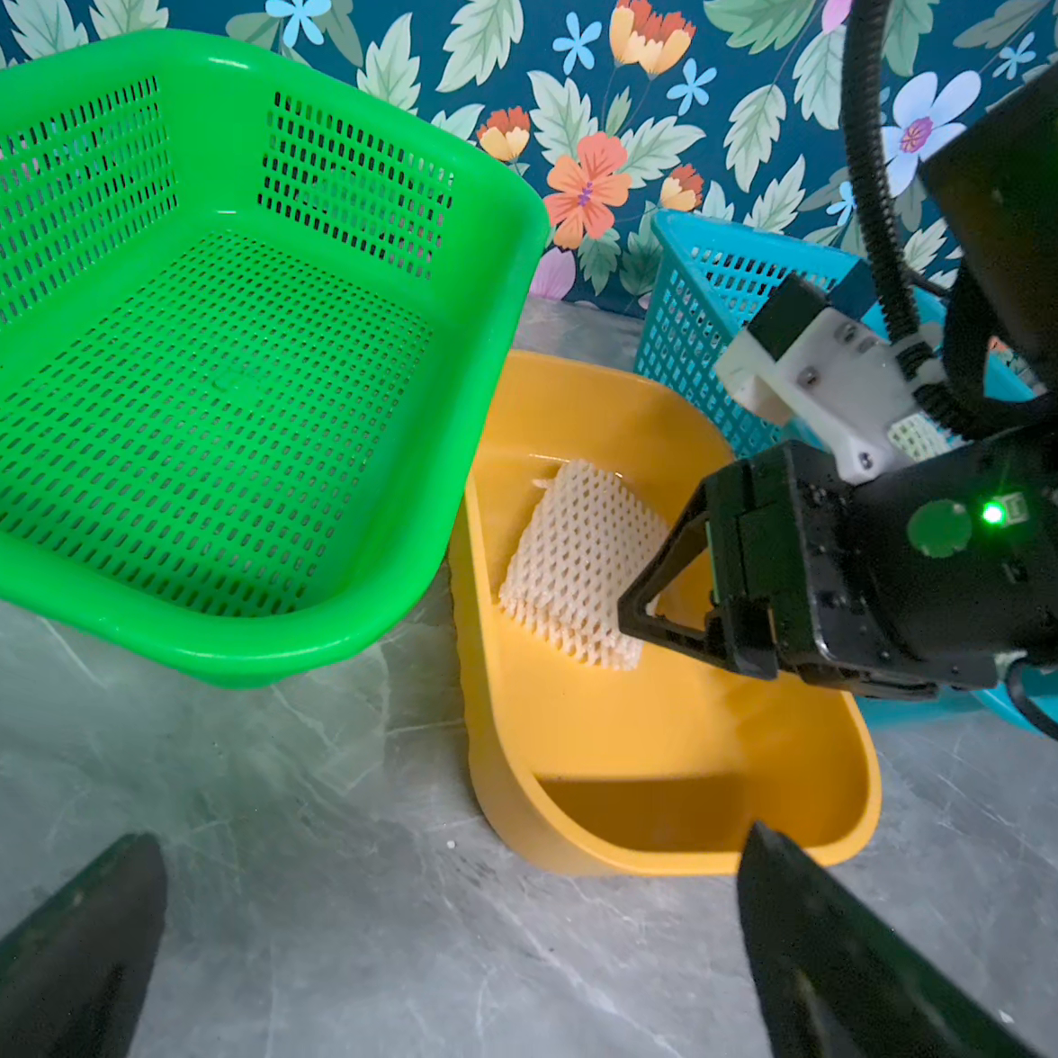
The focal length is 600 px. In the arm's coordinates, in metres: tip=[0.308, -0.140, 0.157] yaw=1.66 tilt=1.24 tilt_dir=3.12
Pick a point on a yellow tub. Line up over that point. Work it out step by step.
Yellow tub: pixel (628, 771)
Going straight down, the gripper lands at: (331, 997)
Offset right in the picture: about 0.123 m
Offset up in the picture: about 0.081 m
Picture right, in the arm's axes = (cos(yaw), sin(yaw)) = (cos(1.66), sin(1.66)) = (-0.089, 0.996)
Picture up, in the arm's axes = (-sin(yaw), cos(yaw)) = (-0.996, -0.089)
Move = offset right * picture right + offset up * picture up = 0.123 * (-0.089, 0.996) + 0.081 * (-0.996, -0.089) = (-0.092, 0.115) m
Target = tip + move = (0.308, -0.140) + (-0.092, 0.115) = (0.216, -0.025) m
Length of the move = sqrt((-0.092)^2 + 0.115^2) = 0.147 m
Already lined up (within 0.02 m)? 0.147 >= 0.02, so no
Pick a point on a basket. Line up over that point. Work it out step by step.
Basket: pixel (88, 325)
Going straight down, the gripper lands at: (331, 997)
Offset right in the picture: about -0.181 m
Offset up in the picture: about 0.282 m
Picture right, in the arm's axes = (cos(yaw), sin(yaw)) = (cos(1.66), sin(1.66)) = (-0.089, 0.996)
Picture up, in the arm's axes = (-sin(yaw), cos(yaw)) = (-0.996, -0.089)
Move = offset right * picture right + offset up * picture up = -0.181 * (-0.089, 0.996) + 0.282 * (-0.996, -0.089) = (-0.265, -0.205) m
Target = tip + move = (0.308, -0.140) + (-0.265, -0.205) = (0.043, -0.345) m
Length of the move = sqrt((-0.265)^2 + (-0.205)^2) = 0.335 m
Already lined up (within 0.02 m)? 0.335 >= 0.02, so no
